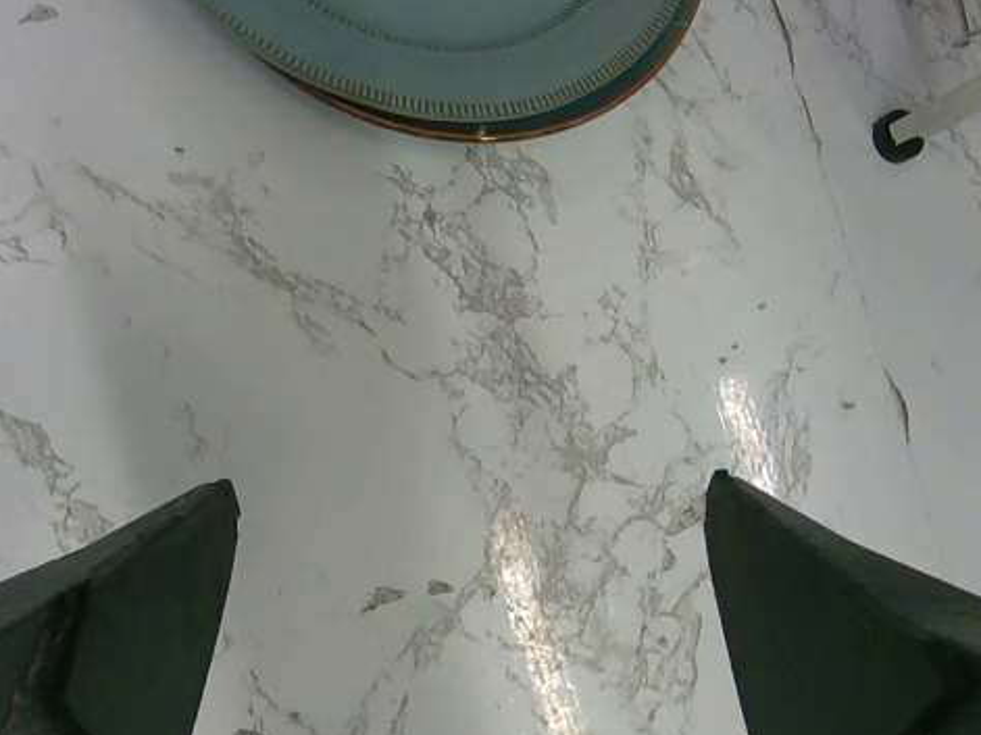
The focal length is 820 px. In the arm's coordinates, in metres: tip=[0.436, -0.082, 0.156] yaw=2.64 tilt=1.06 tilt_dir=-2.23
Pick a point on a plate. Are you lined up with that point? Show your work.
Plate: pixel (444, 9)
Going straight down, the gripper lands at: (361, 514)
Offset right in the image ≈ 0.021 m
Offset up in the image ≈ 0.177 m
Image right, in the arm's axes = (cos(yaw), sin(yaw)) = (cos(2.64), sin(2.64)) = (-0.877, 0.481)
Image up, in the arm's axes = (-sin(yaw), cos(yaw)) = (-0.481, -0.877)
Move = offset right × image right + offset up × image up = 0.021 × (-0.877, 0.481) + 0.177 × (-0.481, -0.877) = (-0.104, -0.145) m
Target = tip + move = (0.436, -0.082) + (-0.104, -0.145) = (0.332, -0.227) m
Length of the move = √((-0.104)² + (-0.145)²) = 0.178 m
Lined up (within 0.02 m)? 0.178 ≥ 0.02, so no
